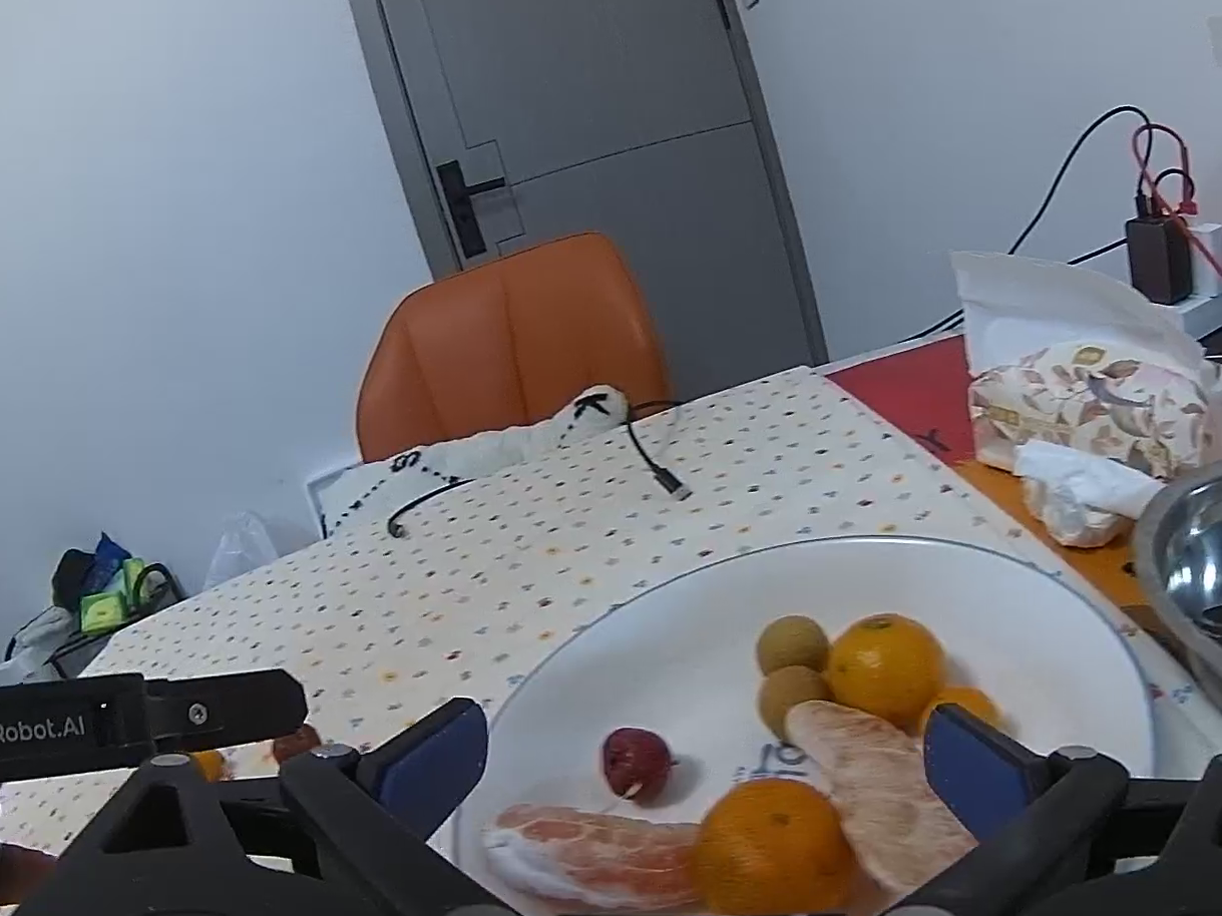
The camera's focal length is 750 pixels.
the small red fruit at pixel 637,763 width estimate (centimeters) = 2.4
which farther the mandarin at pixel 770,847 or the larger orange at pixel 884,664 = larger orange
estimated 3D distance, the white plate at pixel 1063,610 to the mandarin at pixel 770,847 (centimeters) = 12.0
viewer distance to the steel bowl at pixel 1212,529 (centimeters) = 22.3
